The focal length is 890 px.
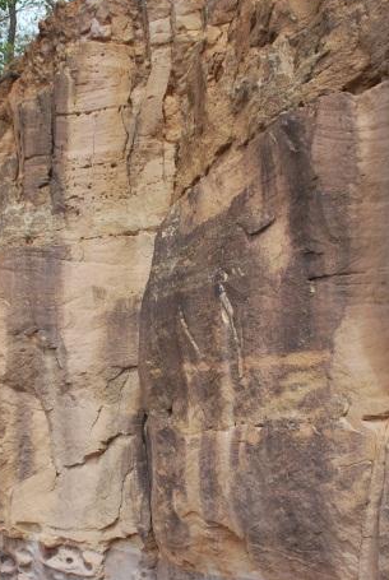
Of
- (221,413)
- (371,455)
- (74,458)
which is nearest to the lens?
(371,455)

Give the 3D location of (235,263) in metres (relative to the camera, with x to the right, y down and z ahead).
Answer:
(0.29, -0.19, 6.53)

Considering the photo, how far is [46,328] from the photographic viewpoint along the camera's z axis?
8653mm

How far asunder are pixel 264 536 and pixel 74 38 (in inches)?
215

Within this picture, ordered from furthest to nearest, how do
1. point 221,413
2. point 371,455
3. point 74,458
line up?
1. point 74,458
2. point 221,413
3. point 371,455

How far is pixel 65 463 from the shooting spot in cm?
857

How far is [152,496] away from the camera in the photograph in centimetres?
761

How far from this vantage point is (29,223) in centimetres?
902

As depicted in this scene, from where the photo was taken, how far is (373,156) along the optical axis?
229 inches

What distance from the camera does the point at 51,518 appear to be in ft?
28.3

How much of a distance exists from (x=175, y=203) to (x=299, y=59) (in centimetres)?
198

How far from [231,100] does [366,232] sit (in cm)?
205

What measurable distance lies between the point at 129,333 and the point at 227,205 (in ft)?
7.26

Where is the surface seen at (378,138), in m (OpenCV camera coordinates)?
(1.15, -0.95, 5.81)

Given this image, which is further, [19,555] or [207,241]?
[19,555]

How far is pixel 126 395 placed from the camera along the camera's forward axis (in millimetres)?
8551

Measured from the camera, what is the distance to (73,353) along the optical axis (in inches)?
335

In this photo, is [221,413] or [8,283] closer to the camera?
[221,413]

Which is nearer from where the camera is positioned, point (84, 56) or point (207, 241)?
point (207, 241)

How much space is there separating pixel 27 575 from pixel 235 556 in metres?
3.14

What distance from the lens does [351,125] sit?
19.4 ft

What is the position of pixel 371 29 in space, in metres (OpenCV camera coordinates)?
(1.11, -1.63, 5.89)

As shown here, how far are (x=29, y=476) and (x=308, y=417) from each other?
3977mm
